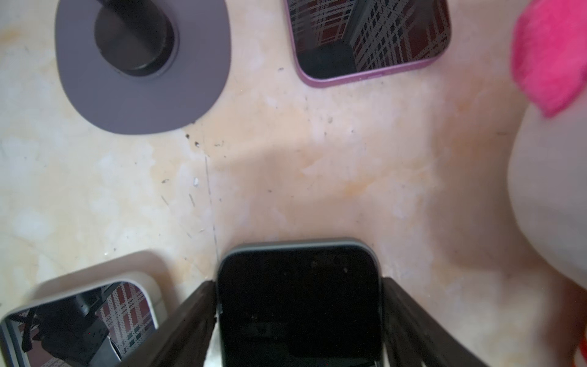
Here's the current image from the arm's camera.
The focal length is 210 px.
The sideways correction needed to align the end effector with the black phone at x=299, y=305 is 0.1 centimetres to the right.
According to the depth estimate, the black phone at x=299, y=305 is 9.1 centimetres from the camera.
